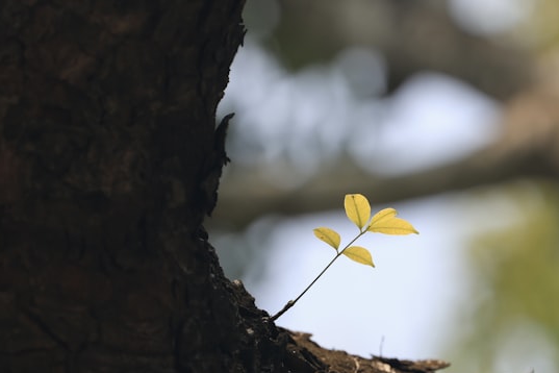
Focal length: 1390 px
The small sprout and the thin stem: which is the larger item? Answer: bigger is the small sprout
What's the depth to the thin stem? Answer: The thin stem sits about 0.791 metres away.
